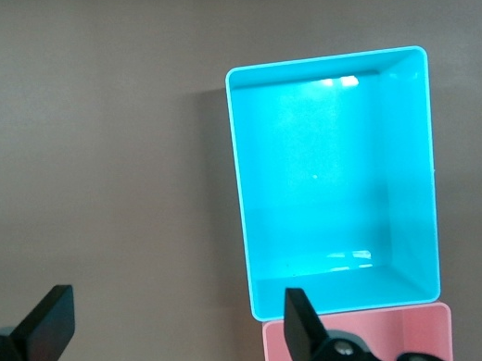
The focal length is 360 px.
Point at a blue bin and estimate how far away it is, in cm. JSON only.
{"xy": [332, 136], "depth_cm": 52.5}
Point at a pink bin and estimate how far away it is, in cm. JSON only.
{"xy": [392, 330], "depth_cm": 55.1}
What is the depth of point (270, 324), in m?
0.487
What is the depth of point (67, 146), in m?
0.539
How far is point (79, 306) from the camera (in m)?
0.562
